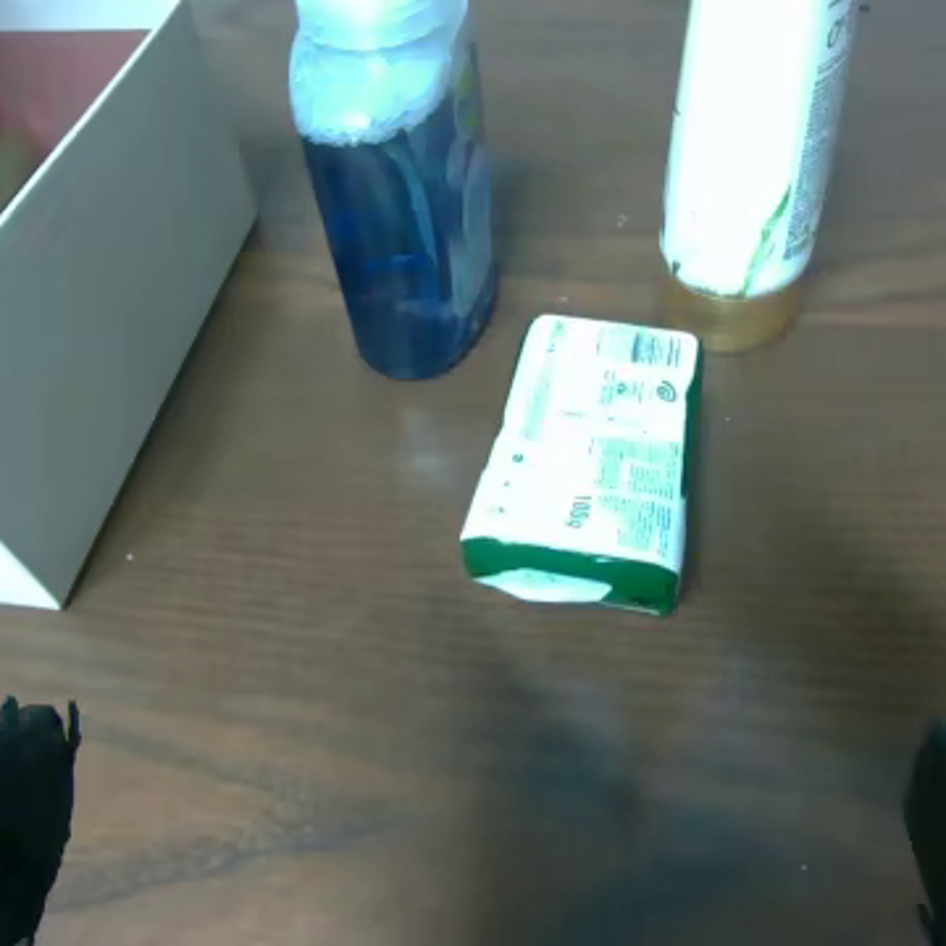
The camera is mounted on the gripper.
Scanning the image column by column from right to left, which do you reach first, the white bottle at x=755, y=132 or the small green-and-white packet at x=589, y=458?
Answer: the white bottle
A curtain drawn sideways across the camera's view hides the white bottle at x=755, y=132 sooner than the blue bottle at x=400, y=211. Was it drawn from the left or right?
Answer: right
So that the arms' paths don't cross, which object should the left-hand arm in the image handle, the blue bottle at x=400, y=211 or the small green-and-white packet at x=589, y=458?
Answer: the blue bottle
